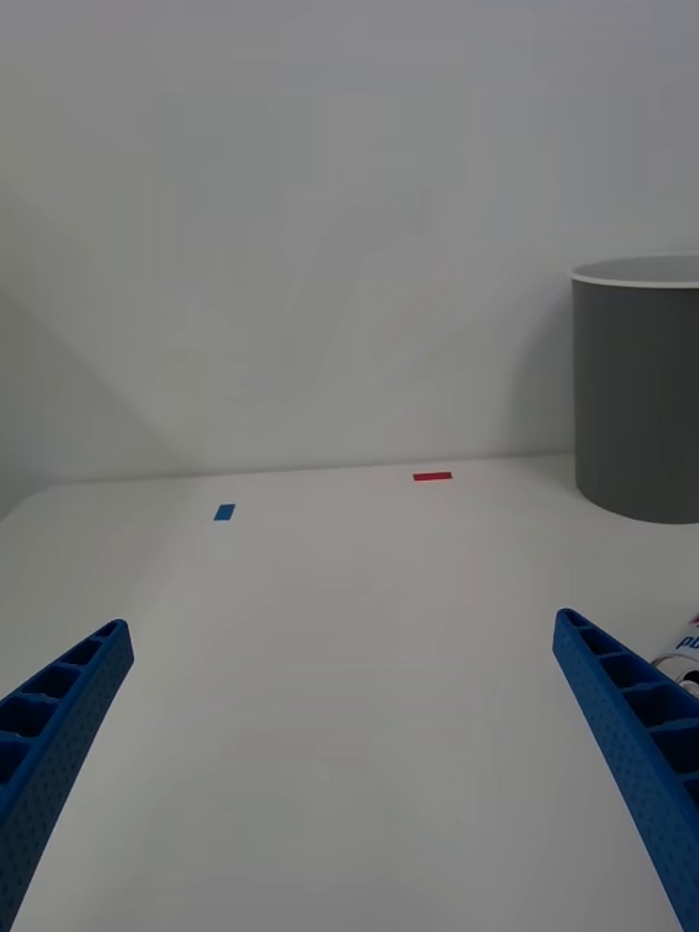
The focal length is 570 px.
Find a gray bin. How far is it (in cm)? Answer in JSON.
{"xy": [641, 395], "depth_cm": 51.0}
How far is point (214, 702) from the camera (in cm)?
39.1
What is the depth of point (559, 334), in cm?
65.6
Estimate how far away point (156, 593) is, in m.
0.522
